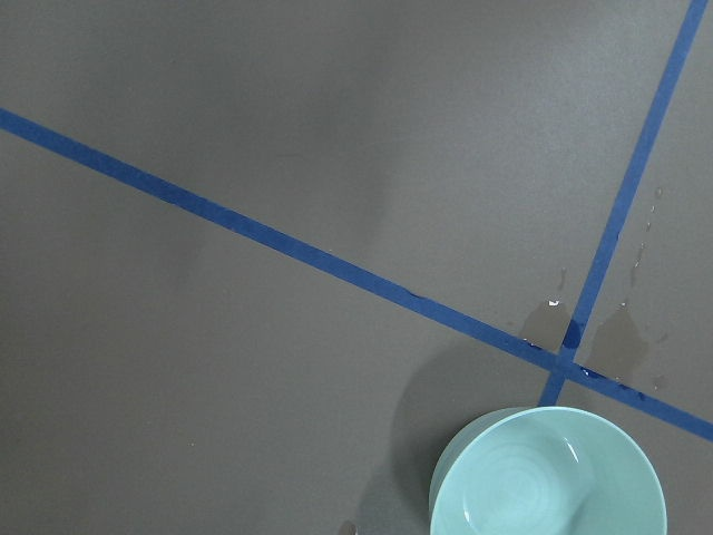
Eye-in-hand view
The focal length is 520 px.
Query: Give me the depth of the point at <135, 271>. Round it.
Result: 0.28 meters
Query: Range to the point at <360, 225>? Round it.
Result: 0.29 meters
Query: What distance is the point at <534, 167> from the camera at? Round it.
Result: 0.30 meters
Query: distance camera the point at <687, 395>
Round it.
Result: 0.30 meters
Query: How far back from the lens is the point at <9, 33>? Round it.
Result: 0.27 meters
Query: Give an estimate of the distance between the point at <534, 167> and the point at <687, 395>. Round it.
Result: 0.16 meters
